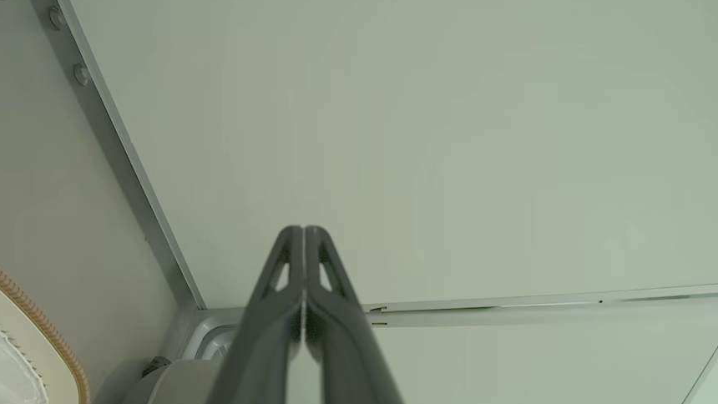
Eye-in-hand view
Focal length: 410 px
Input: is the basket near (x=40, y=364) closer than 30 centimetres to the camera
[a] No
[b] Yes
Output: [a]
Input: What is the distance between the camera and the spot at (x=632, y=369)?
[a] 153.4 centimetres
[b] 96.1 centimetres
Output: [b]
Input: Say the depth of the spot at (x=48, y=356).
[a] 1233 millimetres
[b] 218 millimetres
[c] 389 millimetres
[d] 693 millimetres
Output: [c]
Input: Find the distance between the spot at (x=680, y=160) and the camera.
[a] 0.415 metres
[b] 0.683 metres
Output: [b]
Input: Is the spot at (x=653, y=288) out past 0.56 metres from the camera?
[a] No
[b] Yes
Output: [b]
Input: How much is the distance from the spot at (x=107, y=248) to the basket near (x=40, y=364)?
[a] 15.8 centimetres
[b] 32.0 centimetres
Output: [b]
